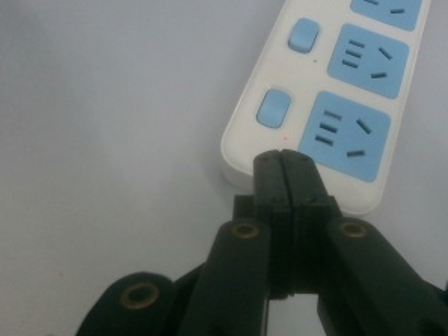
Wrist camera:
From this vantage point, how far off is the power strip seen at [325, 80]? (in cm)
About 15.1cm

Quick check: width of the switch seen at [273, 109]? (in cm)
About 1.2cm

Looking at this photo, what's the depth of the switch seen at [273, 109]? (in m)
About 0.144m

